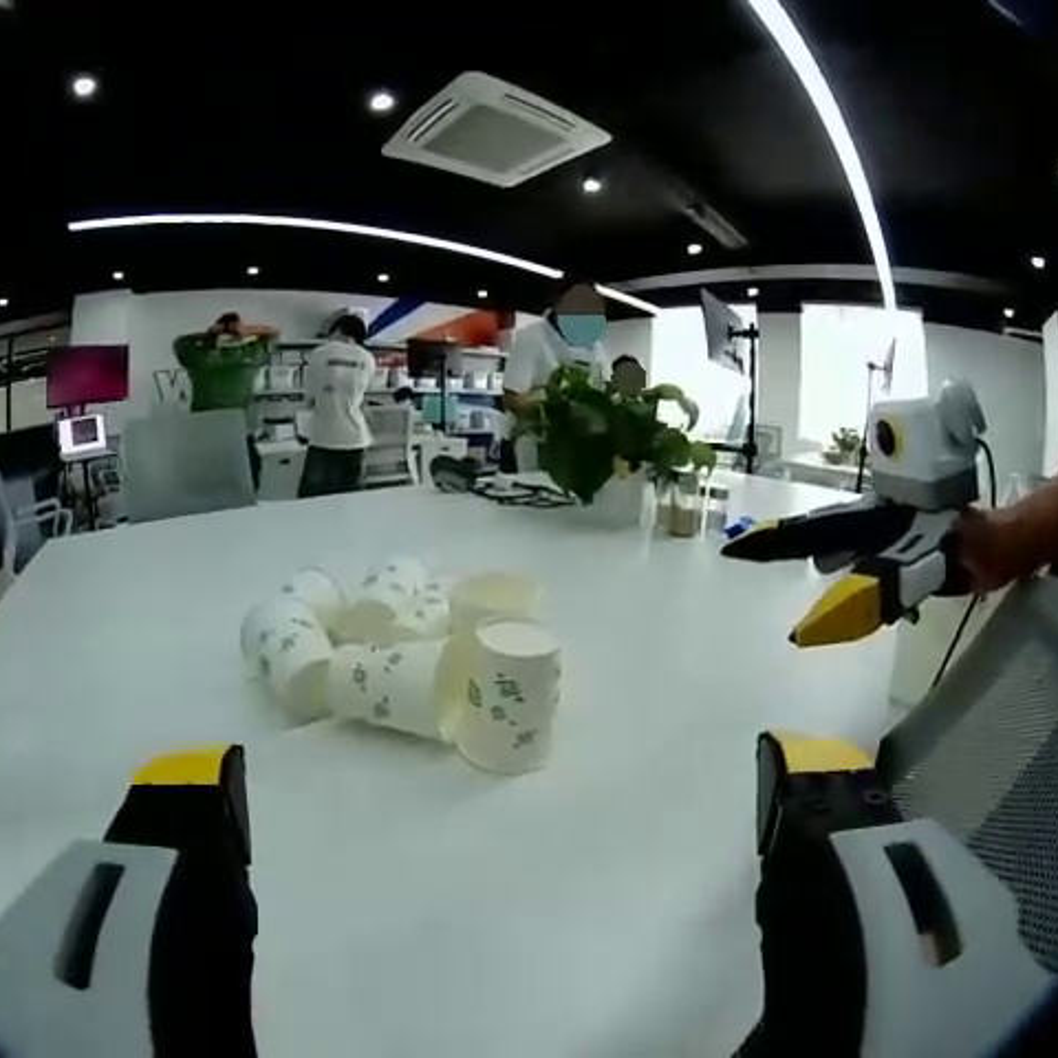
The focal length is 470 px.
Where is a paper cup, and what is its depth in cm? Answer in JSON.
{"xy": [514, 684], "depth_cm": 25.5}
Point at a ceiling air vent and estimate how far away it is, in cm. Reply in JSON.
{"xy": [483, 131], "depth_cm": 184.9}
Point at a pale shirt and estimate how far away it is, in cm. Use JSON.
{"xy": [338, 369], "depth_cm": 233.0}
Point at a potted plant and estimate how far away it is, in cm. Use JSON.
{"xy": [602, 439], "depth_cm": 80.8}
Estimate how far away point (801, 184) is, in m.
2.31
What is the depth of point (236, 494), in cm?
138.1
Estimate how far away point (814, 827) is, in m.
0.06
